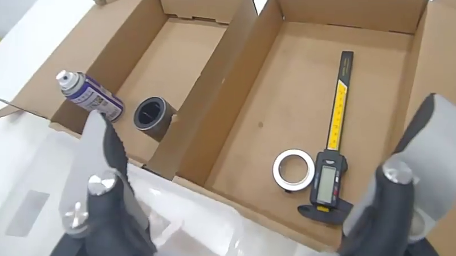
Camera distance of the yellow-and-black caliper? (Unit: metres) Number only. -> 0.332
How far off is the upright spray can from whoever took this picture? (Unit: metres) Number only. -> 0.399
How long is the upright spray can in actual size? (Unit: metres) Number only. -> 0.113
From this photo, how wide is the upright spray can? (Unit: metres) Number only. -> 0.046
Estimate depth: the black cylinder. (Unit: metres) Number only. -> 0.381
